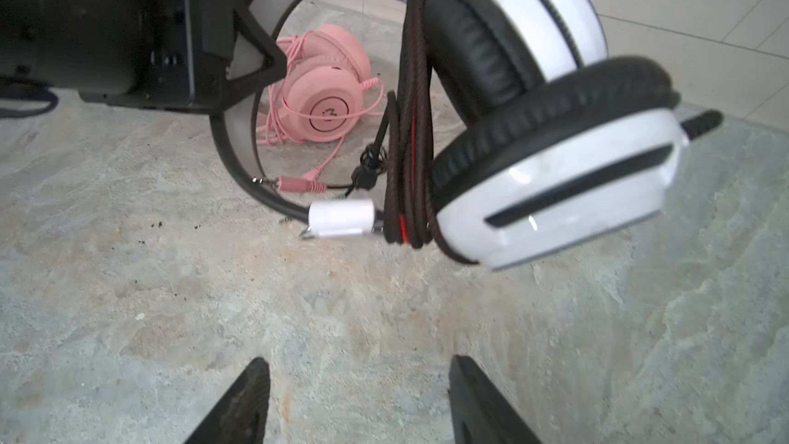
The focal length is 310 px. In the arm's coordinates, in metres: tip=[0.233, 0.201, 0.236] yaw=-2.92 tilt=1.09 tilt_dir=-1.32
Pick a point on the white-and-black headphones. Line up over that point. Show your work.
White-and-black headphones: pixel (529, 93)
Spot straight below the gripper: (366, 413)
Offset right in the image ≈ 0.059 m
Offset up in the image ≈ 0.071 m
Image right, in the arm's axes = (cos(yaw), sin(yaw)) = (cos(-2.92), sin(-2.92)) = (-0.976, -0.220)
Image up, in the arm's axes = (-sin(yaw), cos(yaw)) = (0.220, -0.976)
Move = offset right · image right + offset up · image up = 0.059 · (-0.976, -0.220) + 0.071 · (0.220, -0.976) = (-0.042, -0.082) m
Goal = tip + move = (0.233, 0.201) + (-0.042, -0.082) = (0.191, 0.119) m
Distance to move = √((-0.042)² + (-0.082)²) = 0.092 m
Lined up before the move (within 0.02 m)? 0.092 ≥ 0.02, so no
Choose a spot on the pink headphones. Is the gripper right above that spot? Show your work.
Pink headphones: pixel (325, 93)
Spot straight below the gripper: (366, 413)
Offset right in the image ≈ -0.042 m
Offset up in the image ≈ 0.290 m
Image right, in the arm's axes = (cos(yaw), sin(yaw)) = (cos(-2.92), sin(-2.92)) = (-0.976, -0.220)
Image up, in the arm's axes = (-sin(yaw), cos(yaw)) = (0.220, -0.976)
Move = offset right · image right + offset up · image up = -0.042 · (-0.976, -0.220) + 0.290 · (0.220, -0.976) = (0.105, -0.274) m
Goal = tip + move = (0.233, 0.201) + (0.105, -0.274) = (0.338, -0.073) m
Distance to move = √(0.105² + (-0.274)²) = 0.293 m
Lined up (within 0.02 m)? 0.293 ≥ 0.02, so no
